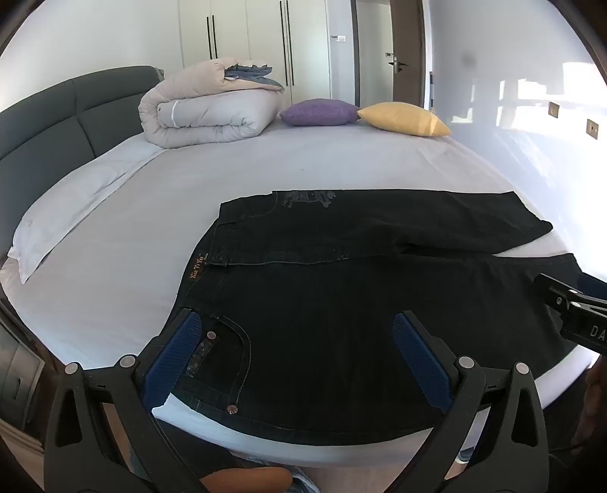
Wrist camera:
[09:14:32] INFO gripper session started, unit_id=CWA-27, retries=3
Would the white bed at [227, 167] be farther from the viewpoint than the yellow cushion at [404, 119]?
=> No
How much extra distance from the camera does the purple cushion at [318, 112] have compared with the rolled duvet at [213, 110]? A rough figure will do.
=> by 15 centimetres
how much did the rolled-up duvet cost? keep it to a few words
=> can't tell from the photo
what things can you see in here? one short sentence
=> there's a bed with black pants, a rolled duvet, a white pillow, and purple and yellow cushions, plus a wardrobe and a door behind it.
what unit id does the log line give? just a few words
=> unit id is CWA-27
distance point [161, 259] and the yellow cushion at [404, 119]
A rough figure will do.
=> I'd say 105 centimetres.
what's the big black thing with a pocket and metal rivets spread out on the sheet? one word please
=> pants
